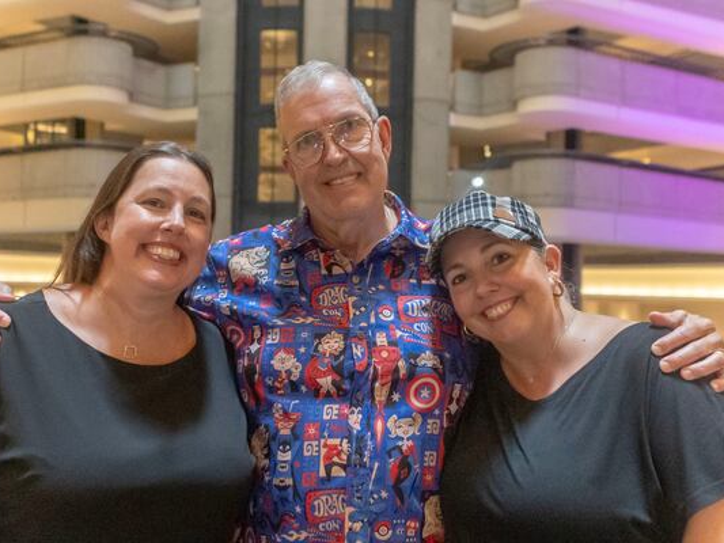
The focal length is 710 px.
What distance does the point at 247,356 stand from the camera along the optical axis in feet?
7.74

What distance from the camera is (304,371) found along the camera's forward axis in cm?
230

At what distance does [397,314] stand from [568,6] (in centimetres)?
1109

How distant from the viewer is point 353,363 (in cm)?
227

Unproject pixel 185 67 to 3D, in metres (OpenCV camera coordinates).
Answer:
(-3.28, -3.80, 13.16)

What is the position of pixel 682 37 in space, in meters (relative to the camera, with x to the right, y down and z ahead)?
(5.71, -4.18, 12.76)

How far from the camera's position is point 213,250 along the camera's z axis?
2.56 meters

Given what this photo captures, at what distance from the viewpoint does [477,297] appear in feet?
6.62

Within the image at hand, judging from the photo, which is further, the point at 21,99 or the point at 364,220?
the point at 21,99

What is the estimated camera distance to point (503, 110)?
1287 cm

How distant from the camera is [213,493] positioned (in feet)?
6.62

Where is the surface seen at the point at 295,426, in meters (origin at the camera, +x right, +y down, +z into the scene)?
(-0.21, 0.50, 2.26)

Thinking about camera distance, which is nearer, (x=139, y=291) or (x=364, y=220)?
(x=139, y=291)

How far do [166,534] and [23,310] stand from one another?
0.74m

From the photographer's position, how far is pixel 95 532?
185 centimetres

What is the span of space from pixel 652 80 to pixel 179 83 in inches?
337

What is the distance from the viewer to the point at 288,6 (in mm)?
13239

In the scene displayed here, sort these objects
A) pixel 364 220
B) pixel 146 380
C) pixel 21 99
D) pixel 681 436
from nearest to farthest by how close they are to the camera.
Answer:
pixel 681 436 → pixel 146 380 → pixel 364 220 → pixel 21 99

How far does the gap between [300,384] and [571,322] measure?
2.84ft

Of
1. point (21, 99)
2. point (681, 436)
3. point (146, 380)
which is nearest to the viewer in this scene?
point (681, 436)

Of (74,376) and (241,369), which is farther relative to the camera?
(241,369)

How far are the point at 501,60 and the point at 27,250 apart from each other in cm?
981

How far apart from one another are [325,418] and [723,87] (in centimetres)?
1324
